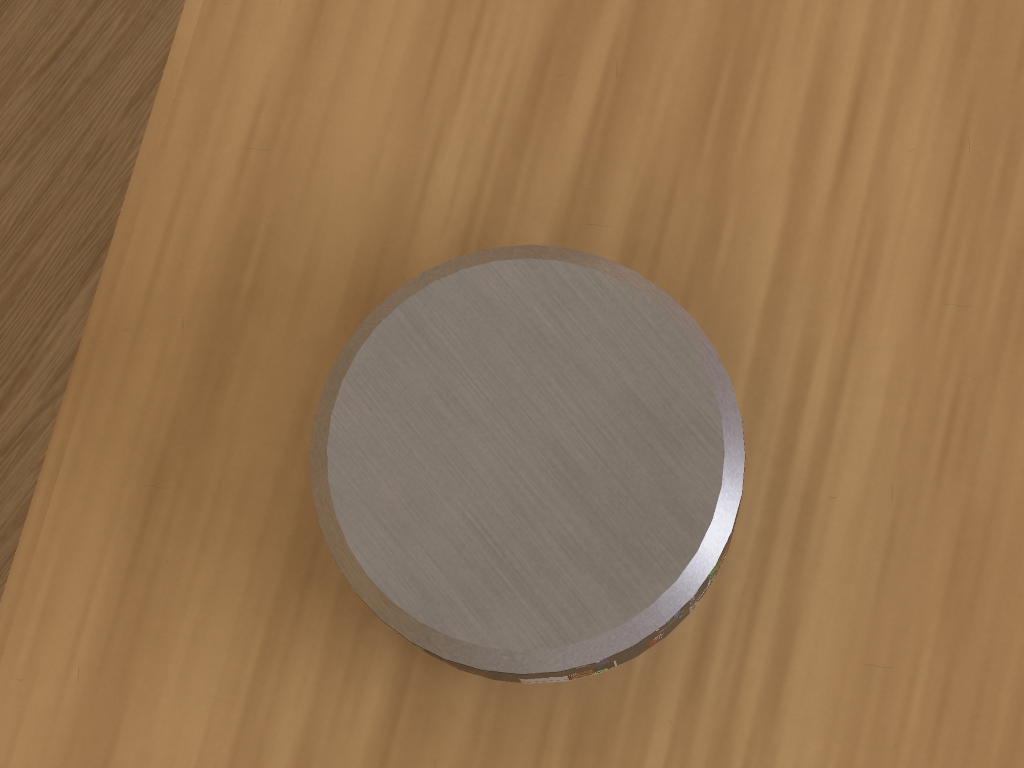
Calculate the distance from the surface at [738, 604] to the can at [529, 463].
A: 4.1cm B: 2.1cm C: 5.9cm D: 2.9cm
Answer:
C
what depth is the surface at [977, 739] at
A: 83.1cm B: 39.7cm
Answer:
B
Say the depth of the can at [529, 463].
A: 18.0cm B: 38.1cm
Answer:
B
the depth at the surface at [977, 368]?
A: 14.9cm B: 9.0cm C: 41.3cm D: 24.8cm
Answer:
C
What's the distance to the surface at [737, 691] from the camera position?
A: 71.4cm B: 40.3cm
Answer:
B
What is the distance between the camera and the surface at [866, 396]?
A: 27.9cm B: 18.8cm C: 12.7cm D: 41.4cm
Answer:
D
Say the depth of the surface at [738, 604].
A: 179.0cm B: 66.6cm C: 109.2cm D: 40.6cm
Answer:
D
